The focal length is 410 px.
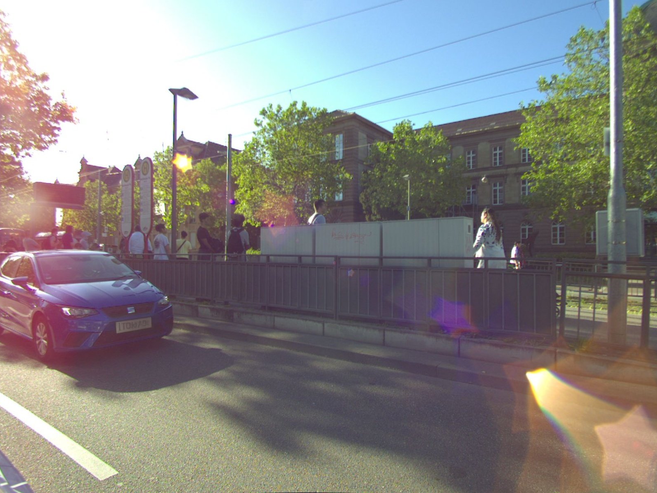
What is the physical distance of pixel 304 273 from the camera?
21.2ft

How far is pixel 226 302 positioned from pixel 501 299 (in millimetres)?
4903

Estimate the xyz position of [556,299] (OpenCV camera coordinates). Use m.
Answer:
(2.44, 0.55, 4.50)

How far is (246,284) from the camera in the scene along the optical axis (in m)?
7.13

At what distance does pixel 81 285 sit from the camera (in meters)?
5.83

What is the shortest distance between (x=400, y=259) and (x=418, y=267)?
1.10 ft

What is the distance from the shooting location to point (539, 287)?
181 inches

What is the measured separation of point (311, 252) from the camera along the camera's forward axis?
6.49m

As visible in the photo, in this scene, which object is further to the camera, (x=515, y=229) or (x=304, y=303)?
(x=515, y=229)

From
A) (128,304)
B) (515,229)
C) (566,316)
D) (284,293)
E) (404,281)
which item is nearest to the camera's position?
(566,316)

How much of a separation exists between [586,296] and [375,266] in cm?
243

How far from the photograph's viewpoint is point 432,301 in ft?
17.2

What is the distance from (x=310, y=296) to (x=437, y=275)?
6.70ft

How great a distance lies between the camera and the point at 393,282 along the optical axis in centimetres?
552

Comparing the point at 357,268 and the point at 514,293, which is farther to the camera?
the point at 357,268

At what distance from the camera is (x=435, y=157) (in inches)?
1159

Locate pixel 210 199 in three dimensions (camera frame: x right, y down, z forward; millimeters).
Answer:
(-14798, -5785, 50844)

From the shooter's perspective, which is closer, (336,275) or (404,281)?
(404,281)

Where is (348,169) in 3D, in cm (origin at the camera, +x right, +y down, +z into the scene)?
(221, -816, 4501)

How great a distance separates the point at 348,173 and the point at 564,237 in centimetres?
2446

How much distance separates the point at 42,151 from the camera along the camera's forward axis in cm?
2179

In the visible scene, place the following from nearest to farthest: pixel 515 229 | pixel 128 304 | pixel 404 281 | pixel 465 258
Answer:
pixel 465 258 → pixel 404 281 → pixel 128 304 → pixel 515 229

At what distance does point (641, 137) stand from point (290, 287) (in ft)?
70.7
